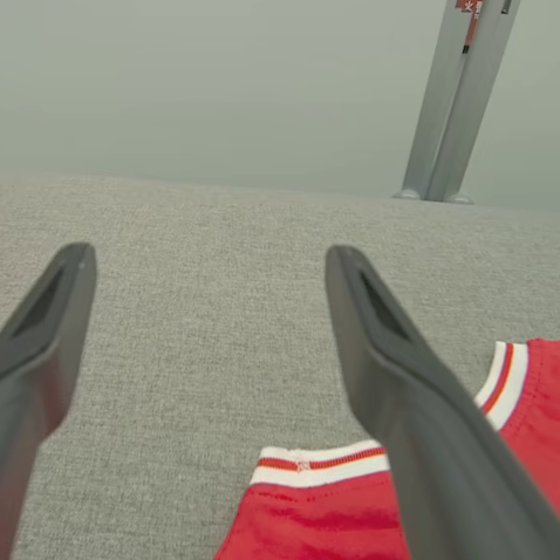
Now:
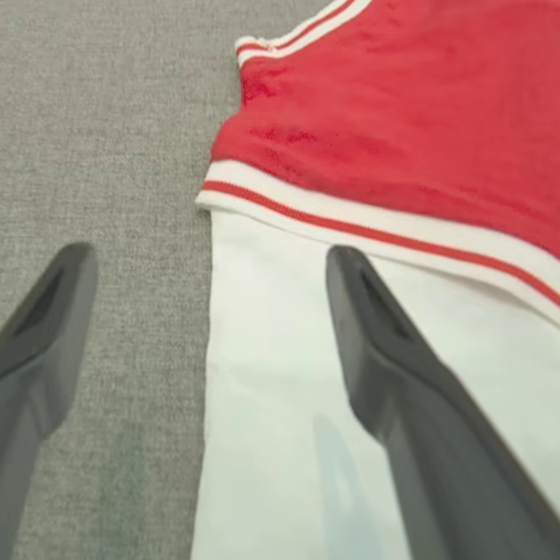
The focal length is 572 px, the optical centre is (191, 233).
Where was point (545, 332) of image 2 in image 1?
out of view
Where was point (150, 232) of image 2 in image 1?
out of view
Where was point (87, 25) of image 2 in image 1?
[96, 349]
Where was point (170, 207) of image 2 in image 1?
out of view
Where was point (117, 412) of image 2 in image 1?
out of view
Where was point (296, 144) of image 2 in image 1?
[283, 551]
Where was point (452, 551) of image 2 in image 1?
on the gripper
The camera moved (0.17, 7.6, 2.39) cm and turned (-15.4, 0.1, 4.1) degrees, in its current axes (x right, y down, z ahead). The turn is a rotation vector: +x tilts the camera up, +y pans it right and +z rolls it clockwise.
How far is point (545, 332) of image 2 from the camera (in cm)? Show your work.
Match in image 1: out of view, so can't triangulate
Estimated depth: about 14.1 cm
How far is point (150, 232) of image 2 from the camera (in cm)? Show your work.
Match in image 1: out of view, so can't triangulate
Estimated depth: about 17.2 cm
